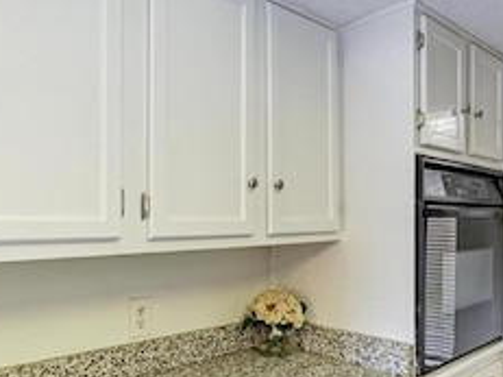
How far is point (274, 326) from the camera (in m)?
1.82
